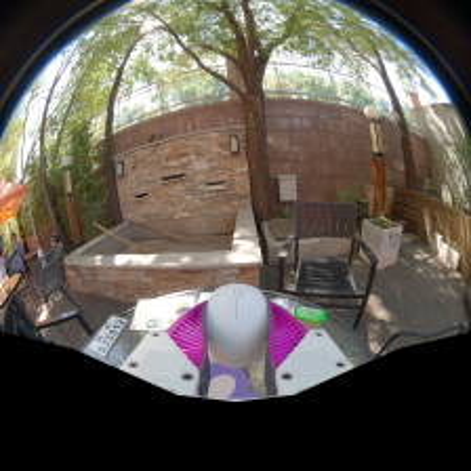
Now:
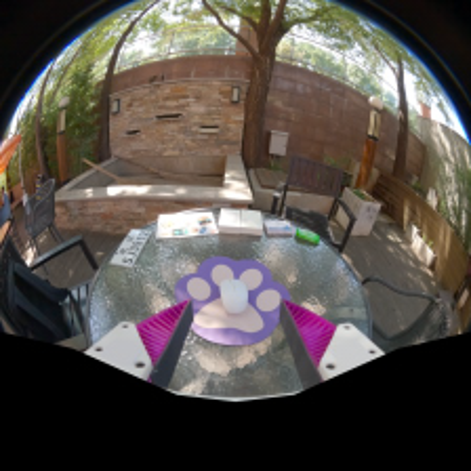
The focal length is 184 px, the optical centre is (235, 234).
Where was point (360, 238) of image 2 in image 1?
[387, 270]
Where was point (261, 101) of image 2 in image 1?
[261, 147]
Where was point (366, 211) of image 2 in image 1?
[389, 239]
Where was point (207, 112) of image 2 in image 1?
[210, 168]
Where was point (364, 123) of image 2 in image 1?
[367, 140]
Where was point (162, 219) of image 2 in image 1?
[140, 307]
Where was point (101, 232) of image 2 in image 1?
[115, 299]
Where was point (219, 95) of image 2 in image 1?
[219, 148]
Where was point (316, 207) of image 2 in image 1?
[337, 249]
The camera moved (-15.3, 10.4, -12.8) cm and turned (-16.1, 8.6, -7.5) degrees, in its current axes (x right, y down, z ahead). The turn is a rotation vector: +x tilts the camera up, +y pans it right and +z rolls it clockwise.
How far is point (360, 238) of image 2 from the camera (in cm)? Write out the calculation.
Match in image 1: (387, 270)
Lens distortion: too large to triangulate
Estimated depth: about 208.0 cm
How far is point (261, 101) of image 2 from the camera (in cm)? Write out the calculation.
Match in image 1: (261, 147)
Lens distortion: too large to triangulate
Estimated depth: about 239.2 cm
